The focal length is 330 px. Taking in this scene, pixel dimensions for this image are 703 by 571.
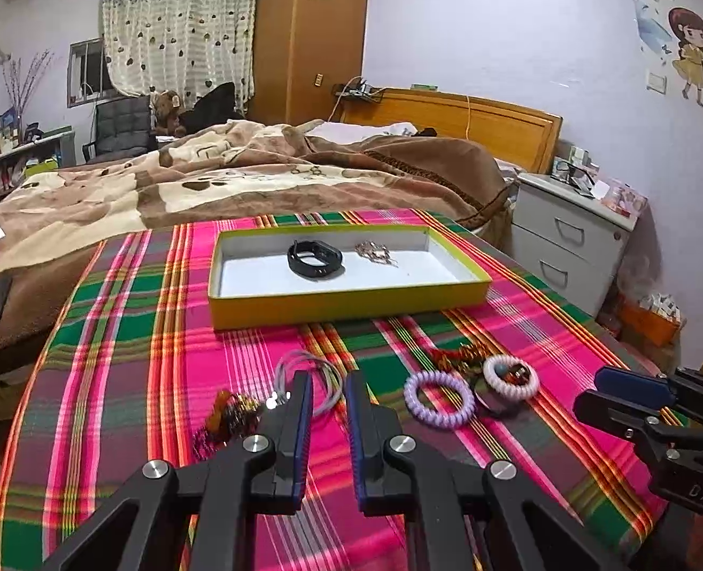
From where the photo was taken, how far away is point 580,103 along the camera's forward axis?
0.964 meters

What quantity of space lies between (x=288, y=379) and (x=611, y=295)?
1.125 metres

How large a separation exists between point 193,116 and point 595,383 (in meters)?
2.629

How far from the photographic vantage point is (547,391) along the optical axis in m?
0.238

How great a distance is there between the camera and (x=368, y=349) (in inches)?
10.52

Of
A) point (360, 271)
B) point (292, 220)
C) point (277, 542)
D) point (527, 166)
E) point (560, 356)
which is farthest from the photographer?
point (527, 166)

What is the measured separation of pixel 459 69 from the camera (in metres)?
1.392

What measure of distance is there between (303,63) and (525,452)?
2246mm

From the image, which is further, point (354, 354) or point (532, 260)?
point (532, 260)

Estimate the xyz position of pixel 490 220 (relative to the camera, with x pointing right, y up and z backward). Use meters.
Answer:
(0.429, 0.200, -0.936)

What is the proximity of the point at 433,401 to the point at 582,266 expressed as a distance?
0.872 metres

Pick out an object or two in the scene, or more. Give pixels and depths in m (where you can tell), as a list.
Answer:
- black smart-band style wristband (314,257)
- white floor (369,277): 0.369 m

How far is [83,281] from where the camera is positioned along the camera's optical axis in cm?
29.7

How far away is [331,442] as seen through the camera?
188 mm

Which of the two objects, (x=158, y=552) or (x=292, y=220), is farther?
(x=292, y=220)

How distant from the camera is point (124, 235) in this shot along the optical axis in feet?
1.345

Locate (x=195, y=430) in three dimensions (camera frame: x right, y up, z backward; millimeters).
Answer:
(-98, -92, -177)

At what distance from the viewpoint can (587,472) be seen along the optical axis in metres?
0.164
